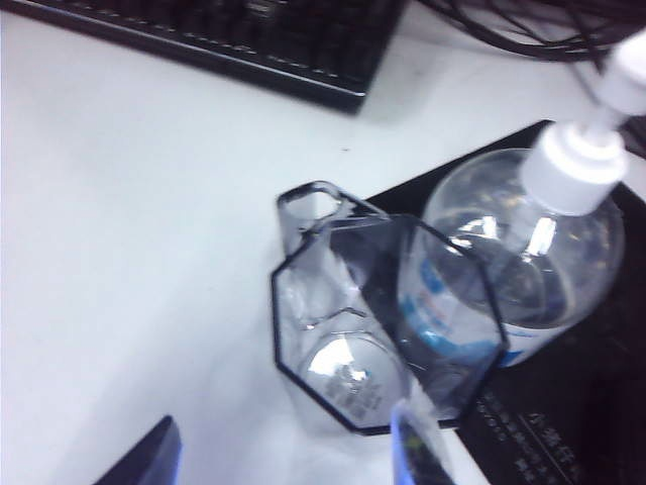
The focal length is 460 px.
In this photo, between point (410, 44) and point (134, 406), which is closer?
point (134, 406)

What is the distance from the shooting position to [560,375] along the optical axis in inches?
9.83

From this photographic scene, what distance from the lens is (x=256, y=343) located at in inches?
9.78

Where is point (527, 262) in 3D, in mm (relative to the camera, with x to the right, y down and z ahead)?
(79, 8, 184)

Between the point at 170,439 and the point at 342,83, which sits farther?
the point at 342,83

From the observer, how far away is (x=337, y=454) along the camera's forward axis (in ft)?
0.732

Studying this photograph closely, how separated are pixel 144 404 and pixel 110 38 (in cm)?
28.8

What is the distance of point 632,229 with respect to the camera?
1.001 feet

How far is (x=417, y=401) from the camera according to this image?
0.782ft

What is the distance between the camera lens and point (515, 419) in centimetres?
23.6

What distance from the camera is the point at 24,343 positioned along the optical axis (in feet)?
0.788

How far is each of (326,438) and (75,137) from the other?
254 mm

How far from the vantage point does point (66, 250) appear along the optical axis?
0.884ft

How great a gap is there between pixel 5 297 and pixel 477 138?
0.319 meters

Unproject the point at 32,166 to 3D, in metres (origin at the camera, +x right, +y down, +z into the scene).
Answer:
(-0.192, -0.048, 0.299)

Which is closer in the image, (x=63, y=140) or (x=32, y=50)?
(x=63, y=140)

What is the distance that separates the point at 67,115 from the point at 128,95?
0.144 feet
